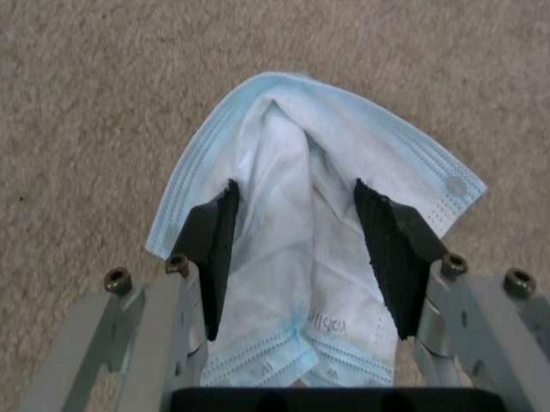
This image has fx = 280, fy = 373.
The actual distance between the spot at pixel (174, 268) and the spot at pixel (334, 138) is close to 8 centimeters.
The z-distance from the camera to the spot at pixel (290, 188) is 12 centimeters.
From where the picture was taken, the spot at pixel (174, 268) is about 8 centimeters away.
